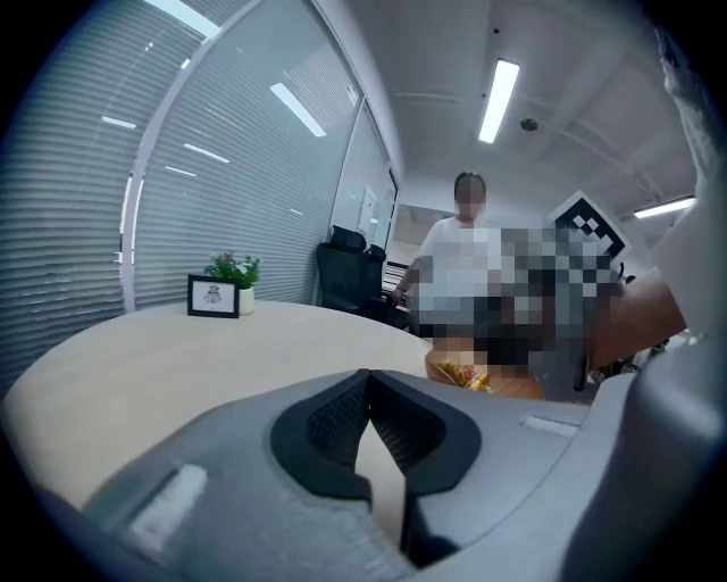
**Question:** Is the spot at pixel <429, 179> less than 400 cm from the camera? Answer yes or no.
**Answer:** yes

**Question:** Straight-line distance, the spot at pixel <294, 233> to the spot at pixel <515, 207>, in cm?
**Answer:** That's roughly 338.1 cm.

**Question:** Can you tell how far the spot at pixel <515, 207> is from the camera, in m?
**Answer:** Estimated at 2.195 m.

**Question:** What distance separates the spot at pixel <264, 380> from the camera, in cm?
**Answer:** The camera is 24.8 cm from the spot at pixel <264, 380>.

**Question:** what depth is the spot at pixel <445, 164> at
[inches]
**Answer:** The camera is 97.6 in from the spot at pixel <445, 164>.

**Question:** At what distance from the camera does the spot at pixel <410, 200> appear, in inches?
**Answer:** About 109.6 in.

